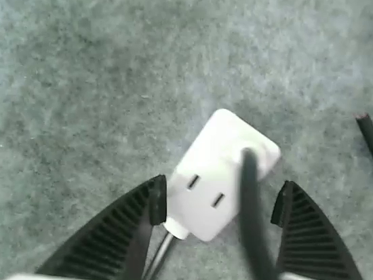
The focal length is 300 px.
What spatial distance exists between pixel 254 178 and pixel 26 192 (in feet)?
0.35

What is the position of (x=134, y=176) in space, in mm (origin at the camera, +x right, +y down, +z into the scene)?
(-24, 17, 142)

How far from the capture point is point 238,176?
12.0cm

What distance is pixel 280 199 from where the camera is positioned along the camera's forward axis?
0.12 metres

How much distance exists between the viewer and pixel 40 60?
139mm

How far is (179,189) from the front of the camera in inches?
5.20

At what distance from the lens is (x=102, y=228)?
95 millimetres

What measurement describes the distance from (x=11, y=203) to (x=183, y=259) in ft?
0.28

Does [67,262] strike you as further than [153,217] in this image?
No

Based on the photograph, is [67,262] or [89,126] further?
[89,126]

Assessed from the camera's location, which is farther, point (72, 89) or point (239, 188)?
point (72, 89)

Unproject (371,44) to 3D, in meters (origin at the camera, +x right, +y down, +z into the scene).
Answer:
(0.079, -0.040, 0.129)

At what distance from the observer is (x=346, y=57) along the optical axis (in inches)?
5.14

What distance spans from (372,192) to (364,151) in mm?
19

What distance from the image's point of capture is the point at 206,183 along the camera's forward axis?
127 mm

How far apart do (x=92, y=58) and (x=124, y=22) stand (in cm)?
2.1

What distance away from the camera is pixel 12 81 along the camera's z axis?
140 mm

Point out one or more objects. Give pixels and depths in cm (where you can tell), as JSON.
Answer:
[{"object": "black cable", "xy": [251, 206]}, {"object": "white socket", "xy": [220, 168], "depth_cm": 12.2}]
